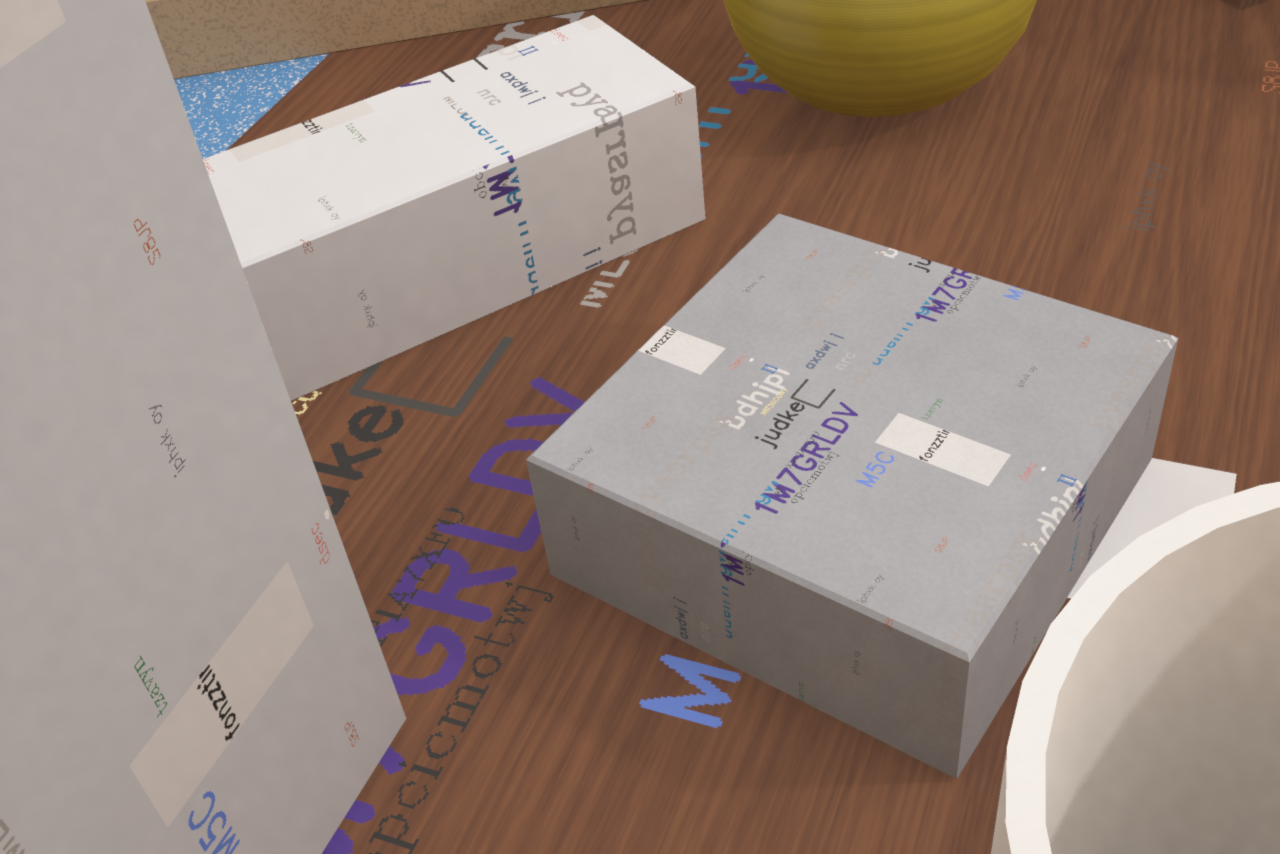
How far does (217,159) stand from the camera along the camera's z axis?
0.995 feet

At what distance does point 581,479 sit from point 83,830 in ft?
0.310

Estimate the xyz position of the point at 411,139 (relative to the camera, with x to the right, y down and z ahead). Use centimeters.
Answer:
(-5.0, -6.3, 30.2)

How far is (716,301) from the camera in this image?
0.259 metres

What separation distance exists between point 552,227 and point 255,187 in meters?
0.065

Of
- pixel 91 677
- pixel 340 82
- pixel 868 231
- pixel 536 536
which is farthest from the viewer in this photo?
pixel 340 82

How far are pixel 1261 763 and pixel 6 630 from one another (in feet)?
0.458

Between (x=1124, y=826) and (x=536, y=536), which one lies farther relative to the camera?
(x=536, y=536)

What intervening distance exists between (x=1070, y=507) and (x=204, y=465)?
0.424ft

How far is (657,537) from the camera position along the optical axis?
22.4 cm

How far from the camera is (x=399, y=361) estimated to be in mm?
305

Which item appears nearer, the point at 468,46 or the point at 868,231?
the point at 868,231

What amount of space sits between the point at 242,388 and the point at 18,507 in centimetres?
3.6

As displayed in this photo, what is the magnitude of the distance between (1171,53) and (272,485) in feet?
0.944

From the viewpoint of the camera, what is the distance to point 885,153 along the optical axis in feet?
1.138

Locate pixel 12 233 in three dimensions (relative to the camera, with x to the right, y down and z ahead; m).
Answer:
(-0.062, -0.019, 0.135)

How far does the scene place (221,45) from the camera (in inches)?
16.06

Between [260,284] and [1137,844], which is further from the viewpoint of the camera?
[260,284]

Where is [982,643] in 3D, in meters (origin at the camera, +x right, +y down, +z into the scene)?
(0.049, 0.031, 0.197)

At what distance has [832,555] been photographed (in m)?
0.210

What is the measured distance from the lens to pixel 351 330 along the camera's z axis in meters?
0.295

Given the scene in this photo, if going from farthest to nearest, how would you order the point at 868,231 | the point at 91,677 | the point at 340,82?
the point at 340,82
the point at 868,231
the point at 91,677

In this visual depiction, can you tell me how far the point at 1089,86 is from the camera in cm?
36.1
